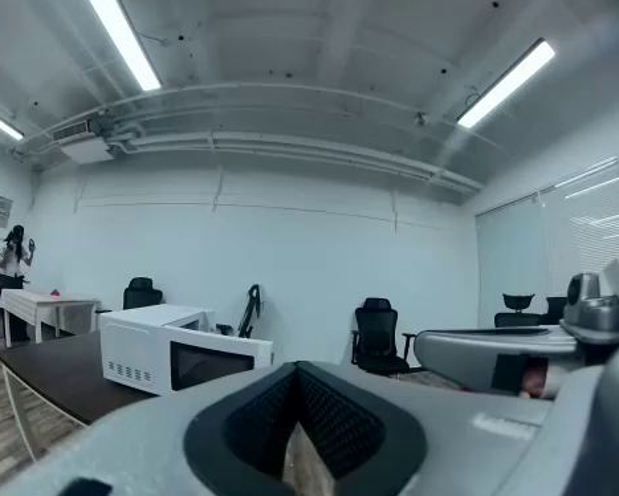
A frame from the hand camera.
closer one (the surface at (371, 178), the surface at (289, 271)) ... The surface at (289, 271)
the surface at (289, 271) / the surface at (304, 188) distance ... 1.1 m
the surface at (321, 131) to the surface at (119, 174) straight line ... 3.2 m
point-to-point distance the surface at (362, 202)–the surface at (281, 234) ... 1.2 m
the surface at (321, 131) distance to camera ... 2.6 m
